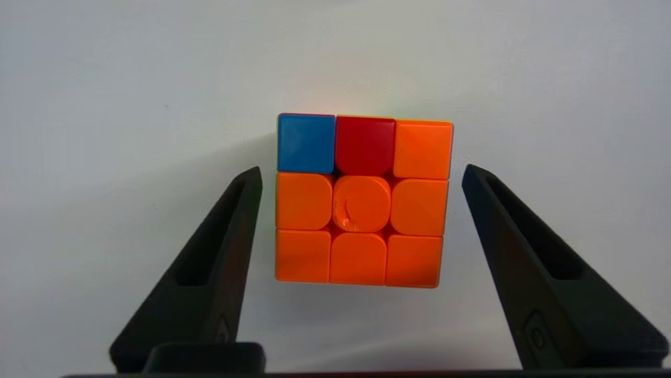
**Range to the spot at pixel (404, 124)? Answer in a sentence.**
It's about 10.5 cm away.

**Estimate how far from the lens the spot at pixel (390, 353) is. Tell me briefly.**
About 17.8 cm.

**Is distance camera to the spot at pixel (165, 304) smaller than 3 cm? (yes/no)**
No

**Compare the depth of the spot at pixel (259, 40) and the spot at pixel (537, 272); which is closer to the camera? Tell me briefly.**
The spot at pixel (537, 272), it seems.

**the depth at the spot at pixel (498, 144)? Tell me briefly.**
Depth: 16.5 cm.

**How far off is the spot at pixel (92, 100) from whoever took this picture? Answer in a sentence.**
It's 16.1 cm away.

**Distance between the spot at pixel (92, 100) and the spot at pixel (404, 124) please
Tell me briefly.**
Best guess: 15.3 cm.

